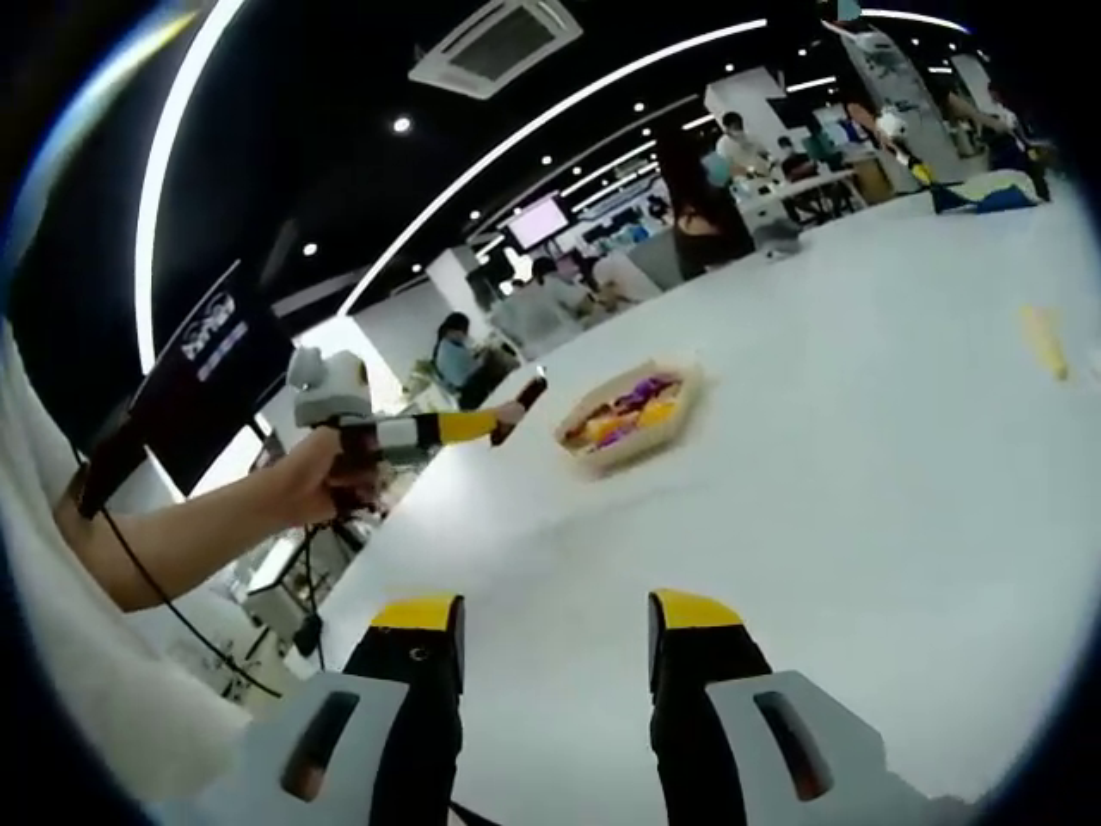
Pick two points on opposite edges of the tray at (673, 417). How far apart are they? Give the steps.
True size: about 19.7 cm
Edge pixels: (569, 452), (700, 375)
Size in pixels = sqrt((700 - 569)^2 + (452 - 375)^2) = 152 px
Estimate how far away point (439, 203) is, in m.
3.45
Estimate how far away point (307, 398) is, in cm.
26.0
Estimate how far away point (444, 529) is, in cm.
53.7
